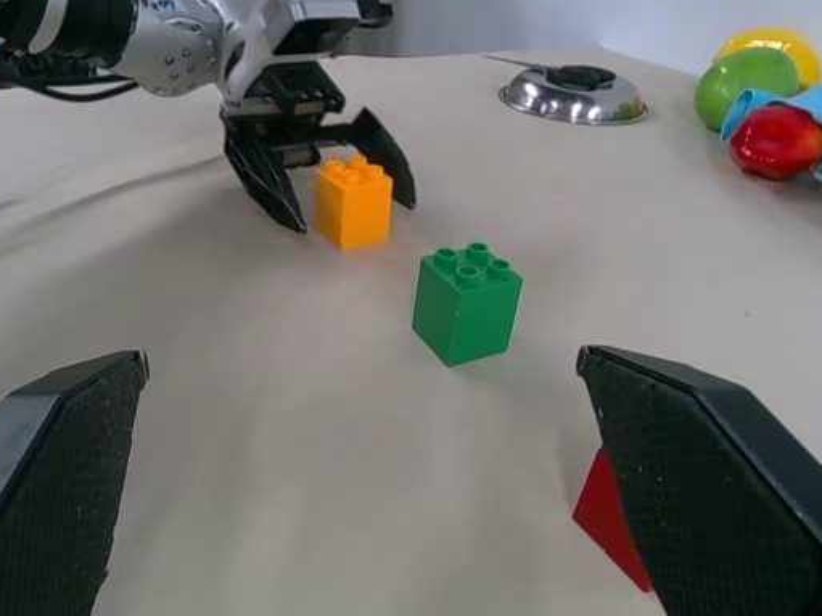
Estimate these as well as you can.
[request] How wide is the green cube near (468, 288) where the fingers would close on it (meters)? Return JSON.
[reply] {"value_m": 0.044}
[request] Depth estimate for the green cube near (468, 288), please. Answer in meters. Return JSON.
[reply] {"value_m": 0.266}
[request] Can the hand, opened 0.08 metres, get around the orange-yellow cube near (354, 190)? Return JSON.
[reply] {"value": true}
